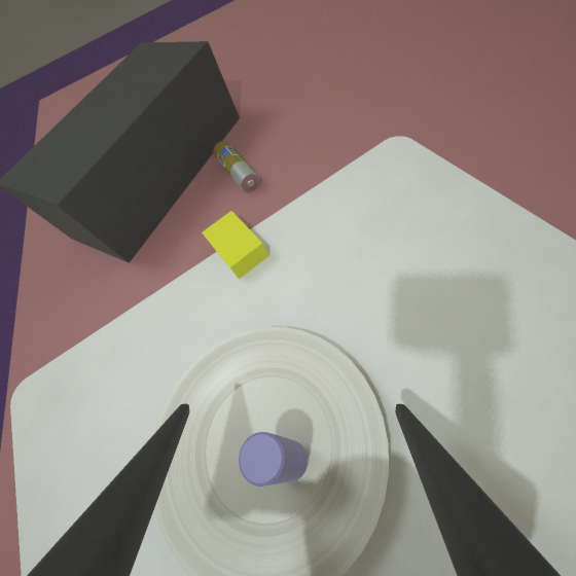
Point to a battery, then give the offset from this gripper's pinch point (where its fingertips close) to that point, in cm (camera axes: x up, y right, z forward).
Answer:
(236, 167), offset (17.9, -5.3, 16.0)

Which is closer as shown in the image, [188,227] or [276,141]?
[188,227]

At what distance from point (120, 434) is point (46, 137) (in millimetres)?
285

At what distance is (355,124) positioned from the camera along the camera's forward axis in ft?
1.10

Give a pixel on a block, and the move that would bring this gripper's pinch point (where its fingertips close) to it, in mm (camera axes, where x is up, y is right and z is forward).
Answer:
[236,244], offset (96, -46, 111)

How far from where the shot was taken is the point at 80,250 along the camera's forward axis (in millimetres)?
352

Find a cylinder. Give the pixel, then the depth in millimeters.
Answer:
[272,460], 148 millimeters

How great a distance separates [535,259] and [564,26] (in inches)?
11.35

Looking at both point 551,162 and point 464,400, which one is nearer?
point 464,400

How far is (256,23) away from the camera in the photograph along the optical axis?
50.7 centimetres

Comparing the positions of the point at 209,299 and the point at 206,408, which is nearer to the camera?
the point at 206,408

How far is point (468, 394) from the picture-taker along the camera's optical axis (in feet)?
0.63

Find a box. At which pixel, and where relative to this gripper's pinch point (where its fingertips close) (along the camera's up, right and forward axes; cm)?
(128, 147), offset (18.4, -14.3, 12.6)

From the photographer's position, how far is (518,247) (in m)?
0.23

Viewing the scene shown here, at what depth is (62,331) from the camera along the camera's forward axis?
11.90 inches

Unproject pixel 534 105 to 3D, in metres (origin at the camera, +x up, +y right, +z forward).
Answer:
(0.162, 0.219, 0.287)

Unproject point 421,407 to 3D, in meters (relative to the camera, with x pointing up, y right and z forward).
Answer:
(-0.073, 0.081, 0.196)

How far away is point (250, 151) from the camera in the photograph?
1.175 feet

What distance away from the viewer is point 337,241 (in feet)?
0.88

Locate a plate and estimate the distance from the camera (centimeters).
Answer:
[291,405], 21.2 centimeters

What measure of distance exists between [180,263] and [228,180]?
0.11 metres

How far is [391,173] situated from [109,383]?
29.8 cm
